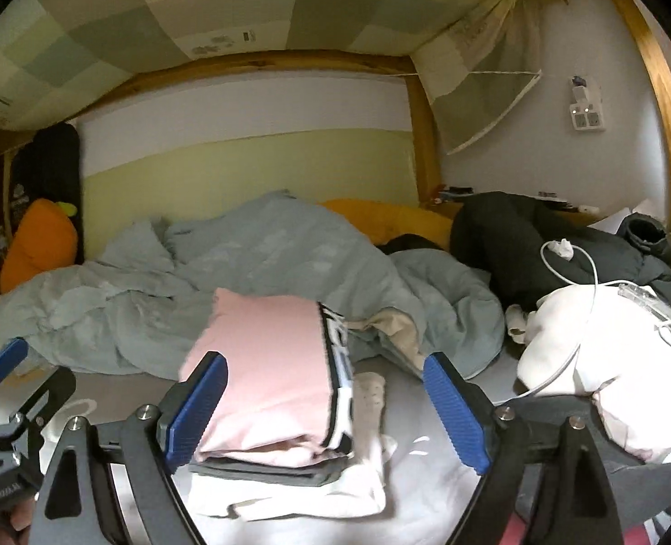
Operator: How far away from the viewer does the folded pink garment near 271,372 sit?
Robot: 21.2 cm.
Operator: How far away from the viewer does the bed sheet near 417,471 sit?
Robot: 22.7 cm.
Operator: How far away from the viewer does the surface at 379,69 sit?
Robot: 85.8 cm.
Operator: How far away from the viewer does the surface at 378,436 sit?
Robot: 23.7 cm.
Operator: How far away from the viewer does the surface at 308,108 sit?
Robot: 90.0 cm.
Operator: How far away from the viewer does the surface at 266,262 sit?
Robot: 63.9 cm.
